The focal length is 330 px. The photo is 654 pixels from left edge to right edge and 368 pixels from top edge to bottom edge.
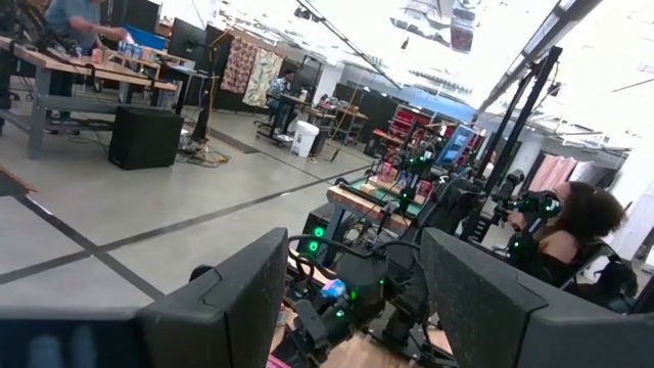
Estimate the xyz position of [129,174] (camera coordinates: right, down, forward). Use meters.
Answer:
(-2.009, -0.129, 3.303)

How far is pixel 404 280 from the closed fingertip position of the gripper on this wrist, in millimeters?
445

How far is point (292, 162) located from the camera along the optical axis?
5.87 meters

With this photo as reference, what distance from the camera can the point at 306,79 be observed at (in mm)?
5895

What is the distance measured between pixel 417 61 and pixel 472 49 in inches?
33.59

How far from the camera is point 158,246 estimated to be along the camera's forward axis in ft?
7.79

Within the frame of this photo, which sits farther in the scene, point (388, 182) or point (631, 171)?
point (631, 171)

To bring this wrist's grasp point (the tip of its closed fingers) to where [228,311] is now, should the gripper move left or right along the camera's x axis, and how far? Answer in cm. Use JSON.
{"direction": "left", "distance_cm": 2.8}

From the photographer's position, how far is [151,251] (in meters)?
2.30

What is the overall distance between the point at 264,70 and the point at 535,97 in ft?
10.86

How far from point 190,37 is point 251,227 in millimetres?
2741

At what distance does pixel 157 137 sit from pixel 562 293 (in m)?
3.96

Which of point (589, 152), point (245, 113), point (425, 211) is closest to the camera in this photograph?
point (425, 211)

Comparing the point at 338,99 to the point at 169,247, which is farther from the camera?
the point at 338,99

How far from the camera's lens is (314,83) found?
5881mm

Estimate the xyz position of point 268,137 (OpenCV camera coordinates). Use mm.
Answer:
(-1229, -1003, 6689)

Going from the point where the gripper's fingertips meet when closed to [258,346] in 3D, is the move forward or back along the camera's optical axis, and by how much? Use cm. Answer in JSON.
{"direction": "back", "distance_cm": 3.5}

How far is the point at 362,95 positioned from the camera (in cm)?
589.2

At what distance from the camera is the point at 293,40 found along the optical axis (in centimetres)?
579.2

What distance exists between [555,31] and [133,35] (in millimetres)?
4067

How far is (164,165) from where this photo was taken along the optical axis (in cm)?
371.3

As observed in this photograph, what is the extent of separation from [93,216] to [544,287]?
9.806ft

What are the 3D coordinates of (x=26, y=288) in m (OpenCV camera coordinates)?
(-1.537, 0.515, 1.661)

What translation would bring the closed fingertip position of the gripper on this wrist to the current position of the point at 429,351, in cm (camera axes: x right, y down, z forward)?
(22.4, 36.3, 65.6)

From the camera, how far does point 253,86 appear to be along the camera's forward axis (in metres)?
4.23

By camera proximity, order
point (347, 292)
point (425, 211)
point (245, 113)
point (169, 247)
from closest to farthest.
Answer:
point (347, 292) < point (425, 211) < point (169, 247) < point (245, 113)

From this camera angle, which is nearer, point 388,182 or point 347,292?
point 347,292
